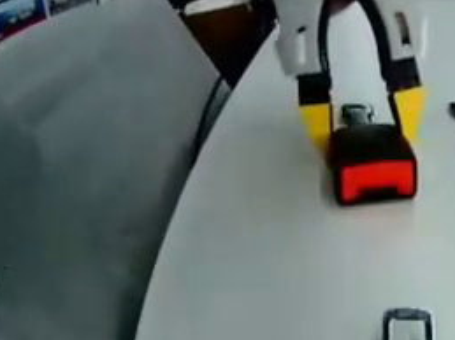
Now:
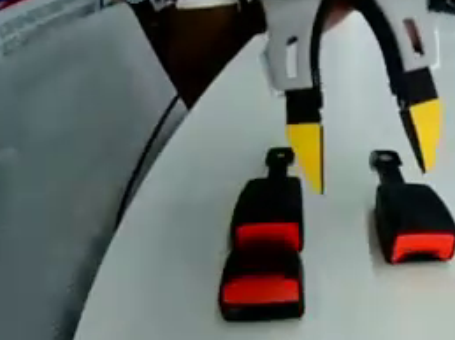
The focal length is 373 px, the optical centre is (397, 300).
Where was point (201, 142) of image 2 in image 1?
[256, 113]
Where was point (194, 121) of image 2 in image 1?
[239, 96]
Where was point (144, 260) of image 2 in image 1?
[221, 223]
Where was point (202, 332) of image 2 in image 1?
[318, 286]
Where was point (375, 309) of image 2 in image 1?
out of view
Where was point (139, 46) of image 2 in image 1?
[172, 27]
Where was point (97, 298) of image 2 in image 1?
[165, 271]
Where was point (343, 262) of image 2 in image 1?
out of view
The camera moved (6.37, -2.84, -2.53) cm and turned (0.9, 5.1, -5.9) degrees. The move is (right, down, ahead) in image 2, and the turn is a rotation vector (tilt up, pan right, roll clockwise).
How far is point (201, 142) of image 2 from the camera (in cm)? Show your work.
Match in image 1: (256, 113)
Lens distortion: too large to triangulate
Depth by eye ~ 34.3 cm
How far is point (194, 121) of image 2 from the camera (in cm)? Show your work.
Match in image 1: (239, 96)
Lens distortion: too large to triangulate
Depth by eye ~ 37.7 cm
